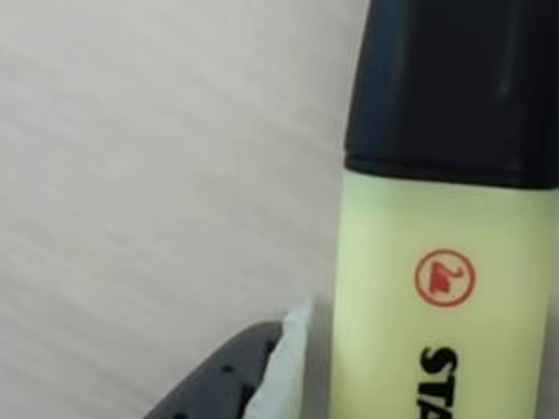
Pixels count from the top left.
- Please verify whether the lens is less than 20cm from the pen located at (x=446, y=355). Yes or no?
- yes
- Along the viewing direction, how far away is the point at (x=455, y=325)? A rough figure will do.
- 10cm
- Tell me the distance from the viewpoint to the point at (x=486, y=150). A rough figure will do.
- 10cm
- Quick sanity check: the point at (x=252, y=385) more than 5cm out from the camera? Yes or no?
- yes
